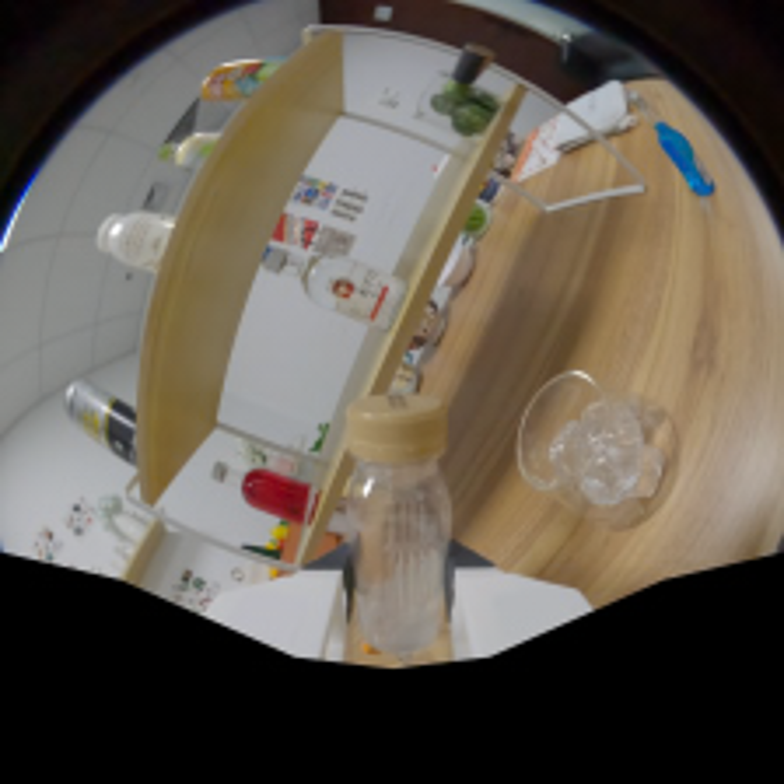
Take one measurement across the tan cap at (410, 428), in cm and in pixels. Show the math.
Actual span ≈ 3.0 cm
Endpoints: (348, 428), (446, 428)
Apparent span = 446 − 348 = 98 px
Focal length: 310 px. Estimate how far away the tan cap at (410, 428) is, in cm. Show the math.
Depth = focal length × actual span ÷ apparent span = 310 × 3.0 ÷ 98 = 9.5 cm
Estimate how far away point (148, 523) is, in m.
0.790
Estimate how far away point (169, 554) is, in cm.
74.8
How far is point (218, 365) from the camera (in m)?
0.328
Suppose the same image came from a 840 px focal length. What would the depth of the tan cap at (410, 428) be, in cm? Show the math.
Depth = focal length × actual span ÷ apparent span = 840 × 3.0 ÷ 98 = 25.7 cm
